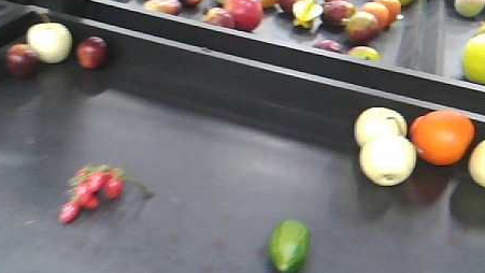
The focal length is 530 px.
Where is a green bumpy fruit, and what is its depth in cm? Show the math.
Pixel: (289, 242)
Edge pixels: (269, 246), (308, 246)
Size in the image = 308 - 269 = 39 px
Actual size ≈ 4.8 cm
Distance = focal length * actual size / size in the image = 530 * 4.8 / 39 = 65.2 cm
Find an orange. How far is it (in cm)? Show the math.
Pixel: (442, 133)
Edge pixels: (433, 111), (454, 162)
Size in the image = sqrt((454 - 433)^2 + (162 - 111)^2) = 55 px
Actual size ≈ 9.3 cm
Distance = focal length * actual size / size in the image = 530 * 9.3 / 55 = 89.6 cm
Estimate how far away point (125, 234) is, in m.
0.707
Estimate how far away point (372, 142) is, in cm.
84.1
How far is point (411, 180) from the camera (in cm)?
87.2
